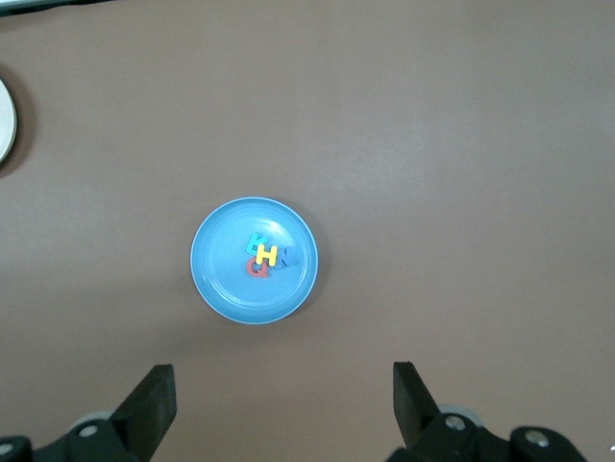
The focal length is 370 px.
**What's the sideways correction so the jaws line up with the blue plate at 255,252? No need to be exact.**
Left by 71 millimeters

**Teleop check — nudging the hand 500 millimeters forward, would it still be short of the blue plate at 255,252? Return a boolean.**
False

